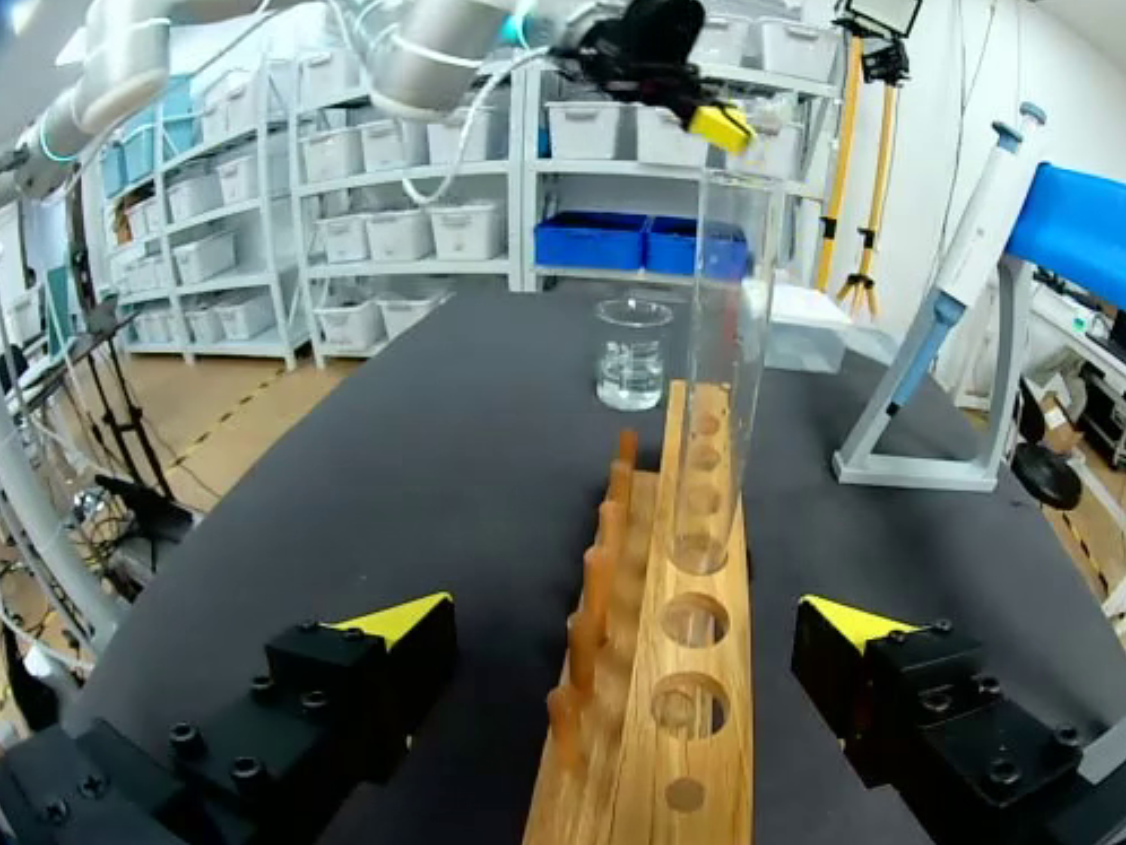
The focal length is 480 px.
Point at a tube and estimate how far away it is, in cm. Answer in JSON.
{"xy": [738, 236], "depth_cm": 10.3}
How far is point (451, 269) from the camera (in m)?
1.803
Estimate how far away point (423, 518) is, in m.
0.288
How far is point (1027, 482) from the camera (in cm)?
104.9
